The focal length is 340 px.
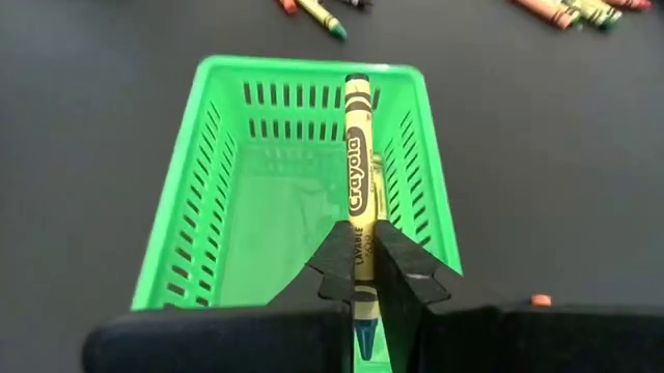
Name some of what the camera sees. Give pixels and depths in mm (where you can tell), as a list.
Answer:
- green mesh basket (296, 187)
- yellow-wrapped crayon (357, 165): 114 mm

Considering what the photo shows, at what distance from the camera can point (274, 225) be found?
0.188m

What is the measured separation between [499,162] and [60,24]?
34.1 cm

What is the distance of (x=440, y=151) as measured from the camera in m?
0.224

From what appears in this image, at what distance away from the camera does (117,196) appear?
0.628 ft

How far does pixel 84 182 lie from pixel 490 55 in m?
0.305

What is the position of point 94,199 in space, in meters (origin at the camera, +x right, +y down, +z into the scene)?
(-0.134, 0.009, 0.189)

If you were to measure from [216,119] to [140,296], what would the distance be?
0.092m

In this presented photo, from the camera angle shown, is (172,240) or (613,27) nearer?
(172,240)

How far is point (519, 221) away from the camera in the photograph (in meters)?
0.202

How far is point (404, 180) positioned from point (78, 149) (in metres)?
0.196

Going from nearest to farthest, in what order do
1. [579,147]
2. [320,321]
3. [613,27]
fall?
[320,321] < [579,147] < [613,27]

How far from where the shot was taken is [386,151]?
0.199m

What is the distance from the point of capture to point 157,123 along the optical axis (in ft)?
0.718

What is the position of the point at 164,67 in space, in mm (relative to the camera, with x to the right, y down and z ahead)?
(-121, -84, 244)

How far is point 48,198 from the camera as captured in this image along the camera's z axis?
18.8 cm

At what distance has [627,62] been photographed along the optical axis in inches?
11.16

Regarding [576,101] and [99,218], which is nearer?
[99,218]
